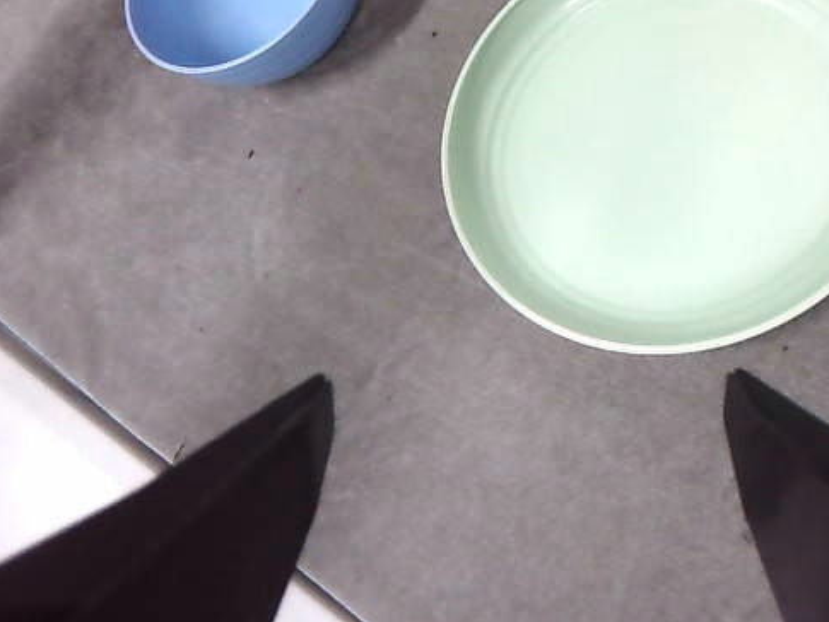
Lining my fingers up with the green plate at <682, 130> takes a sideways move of 2.7 in to the right.
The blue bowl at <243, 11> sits 15.9 in from the gripper's fingertips.
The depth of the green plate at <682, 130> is 13.7 in.
